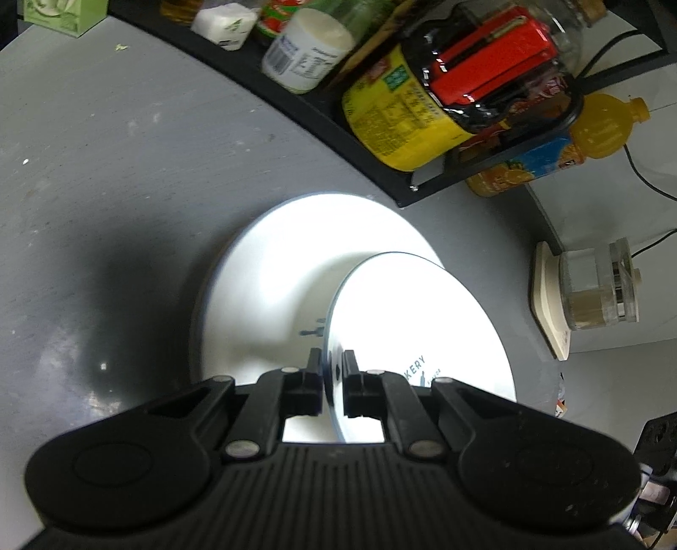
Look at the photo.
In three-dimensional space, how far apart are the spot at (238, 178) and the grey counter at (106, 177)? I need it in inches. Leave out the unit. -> 3.7
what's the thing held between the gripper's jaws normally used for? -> it's a plate, normally used for serving or eating food.
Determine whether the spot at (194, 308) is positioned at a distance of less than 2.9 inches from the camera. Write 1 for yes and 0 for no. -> 0
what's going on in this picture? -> a black gripper is holding a white plate over another white plate, with a black rack of bottles and jars nearby.
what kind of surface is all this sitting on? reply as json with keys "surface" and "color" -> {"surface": "countertop", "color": "grey"}
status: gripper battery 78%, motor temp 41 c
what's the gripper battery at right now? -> the gripper battery is at 78%.
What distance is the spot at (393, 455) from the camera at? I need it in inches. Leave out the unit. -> 2.3
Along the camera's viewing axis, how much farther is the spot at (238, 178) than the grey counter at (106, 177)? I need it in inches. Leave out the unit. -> 2.1
